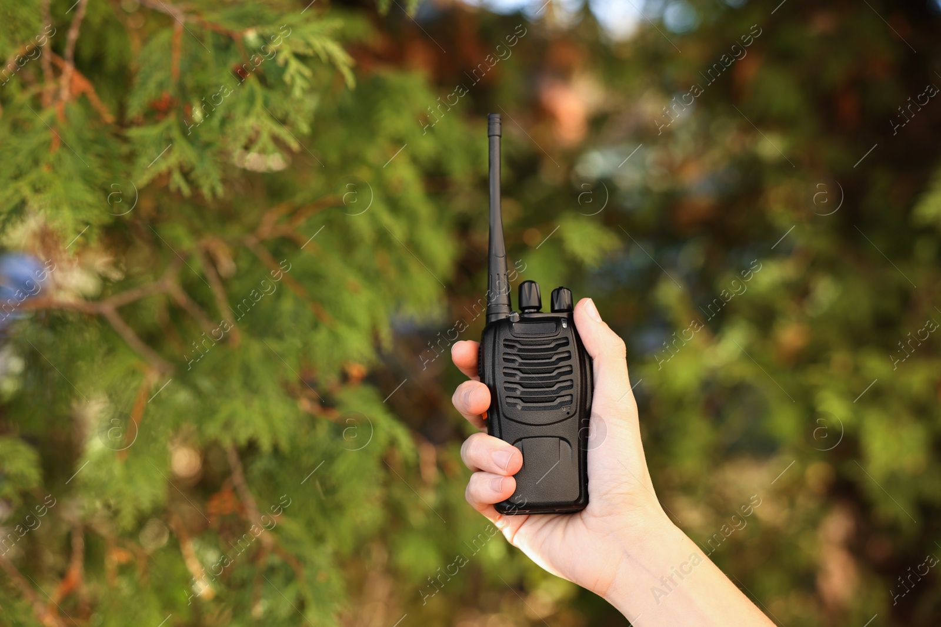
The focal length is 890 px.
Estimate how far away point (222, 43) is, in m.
0.59
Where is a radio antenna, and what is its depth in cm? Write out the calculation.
Pixel: (496, 233)
Edge pixels: (492, 113), (498, 318)
Span in pixels = √((498 − 492)² + (318 − 113)²) = 205 px
Actual span ≈ 11.6 cm
Depth = focal length × actual span / span in pixels = 890 × 11.6 / 205 = 50.4 cm
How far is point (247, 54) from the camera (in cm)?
58.2
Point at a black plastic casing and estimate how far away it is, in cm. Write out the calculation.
Pixel: (540, 407)
Edge pixels: (527, 313), (555, 512)
Span in pixels = √((555 − 527)² + (512 − 313)²) = 201 px
Actual span ≈ 11.4 cm
Depth = focal length × actual span / span in pixels = 890 × 11.4 / 201 = 50.5 cm
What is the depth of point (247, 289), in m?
0.73
